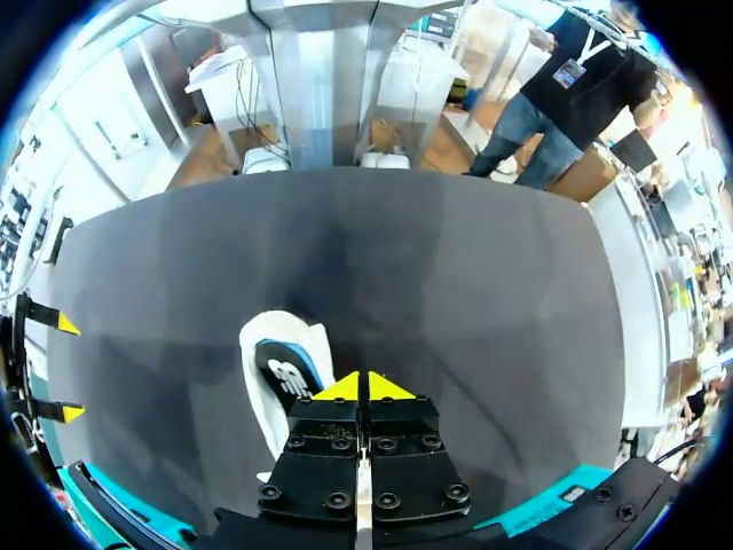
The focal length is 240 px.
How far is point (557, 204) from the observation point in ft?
1.423

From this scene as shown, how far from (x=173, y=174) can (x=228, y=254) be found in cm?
156.0

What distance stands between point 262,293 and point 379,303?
16.0 cm

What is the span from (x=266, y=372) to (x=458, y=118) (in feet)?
6.998

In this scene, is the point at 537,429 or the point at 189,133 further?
the point at 189,133

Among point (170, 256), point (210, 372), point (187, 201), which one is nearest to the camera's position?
point (210, 372)

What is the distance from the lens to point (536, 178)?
79.0cm

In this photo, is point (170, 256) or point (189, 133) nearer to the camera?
point (170, 256)

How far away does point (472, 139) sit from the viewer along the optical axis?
147.0cm

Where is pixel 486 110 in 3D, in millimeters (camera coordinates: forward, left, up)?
(1722, -1191, 1668)

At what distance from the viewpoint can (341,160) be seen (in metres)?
0.748

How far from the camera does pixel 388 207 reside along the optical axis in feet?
1.216

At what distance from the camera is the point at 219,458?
0.741 ft

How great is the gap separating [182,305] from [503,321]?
49.2 cm

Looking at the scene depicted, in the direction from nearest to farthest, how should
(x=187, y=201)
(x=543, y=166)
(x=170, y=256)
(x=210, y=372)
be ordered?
1. (x=210, y=372)
2. (x=170, y=256)
3. (x=187, y=201)
4. (x=543, y=166)

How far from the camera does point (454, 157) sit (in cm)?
145.2

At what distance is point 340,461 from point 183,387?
0.334 metres

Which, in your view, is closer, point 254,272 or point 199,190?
point 254,272

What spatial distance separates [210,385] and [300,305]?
0.177m

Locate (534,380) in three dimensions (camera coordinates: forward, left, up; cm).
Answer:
(30.0, -27.7, -16.4)

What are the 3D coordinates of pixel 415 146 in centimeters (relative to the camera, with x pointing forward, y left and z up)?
(119.4, -28.3, 75.6)

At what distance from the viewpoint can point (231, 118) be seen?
809 millimetres

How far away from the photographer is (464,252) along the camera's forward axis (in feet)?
1.175
